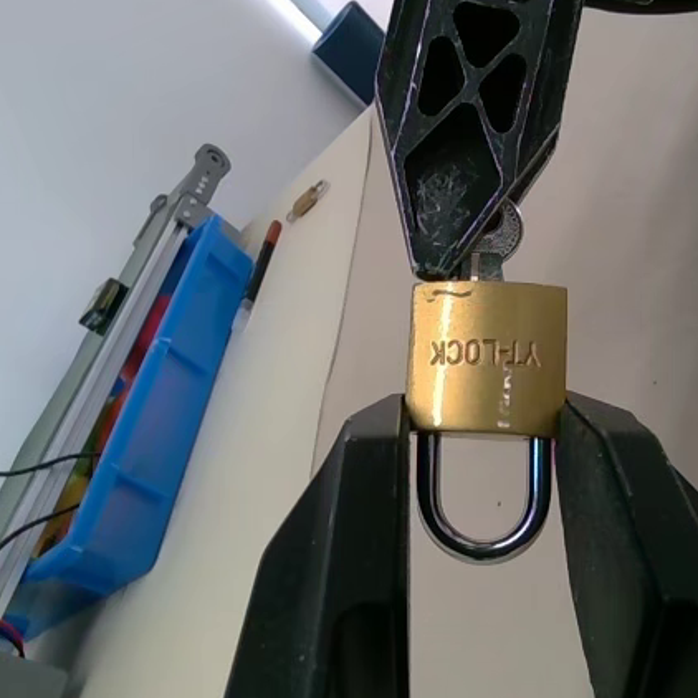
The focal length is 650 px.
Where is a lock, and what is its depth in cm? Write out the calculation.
Location: (487, 339)
Endpoints: (409, 353), (564, 362)
Size in the image = √((564 - 409)² + (362 - 353)²) = 155 px
True size ≈ 2.2 cm
Distance from the camera = focal length · true size / size in the image = 650 · 2.2 / 155 = 9.2 cm
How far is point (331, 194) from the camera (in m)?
0.595
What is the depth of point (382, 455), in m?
0.078
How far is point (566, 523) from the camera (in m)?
0.091
